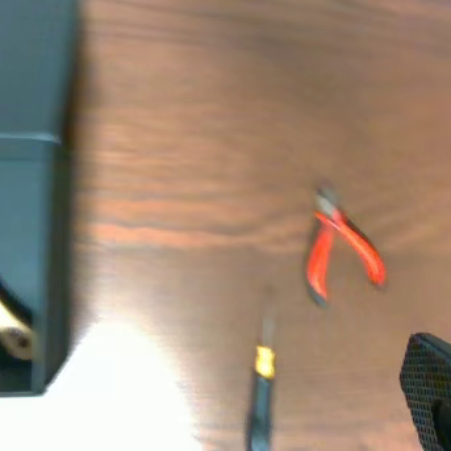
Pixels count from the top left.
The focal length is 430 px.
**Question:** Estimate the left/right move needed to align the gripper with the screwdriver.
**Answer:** right: 2.1 in

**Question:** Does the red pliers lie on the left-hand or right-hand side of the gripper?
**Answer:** right

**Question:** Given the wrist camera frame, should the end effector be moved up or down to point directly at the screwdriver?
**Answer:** down

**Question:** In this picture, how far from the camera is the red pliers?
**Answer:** about 15.4 in

